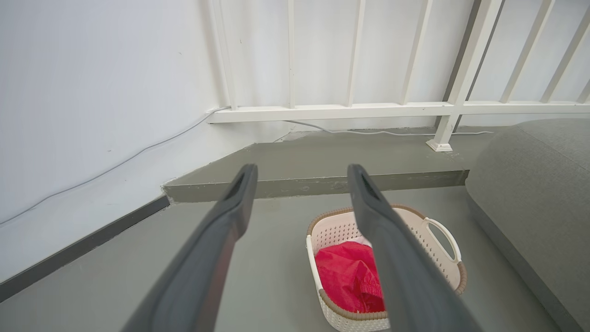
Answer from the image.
which one is more distant the point at <51, 14> or the point at <47, 170> -> The point at <47, 170>.
Is the point at <525, 137> less than 30 centimeters out from the lens? (yes/no) -> No.
Who's farther from the camera here, the point at <504, 146> or the point at <309, 90>? -> The point at <309, 90>.
Give the depth of the point at <290, 220> relative to the camera. -> 69.3 centimeters.
distance the point at <309, 90> and the point at <504, 146> -> 68.7 centimeters.
For the log: distance between the point at <47, 170> and the point at <51, 14>? -> 33.0 centimeters.
